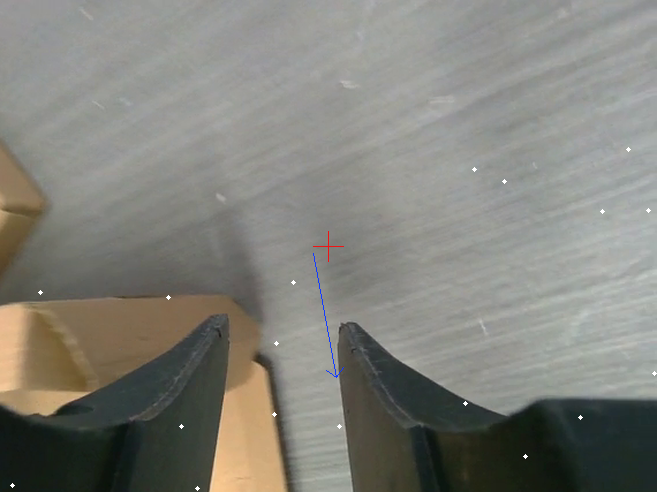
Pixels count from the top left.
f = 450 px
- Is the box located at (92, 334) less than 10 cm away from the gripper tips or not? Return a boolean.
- True
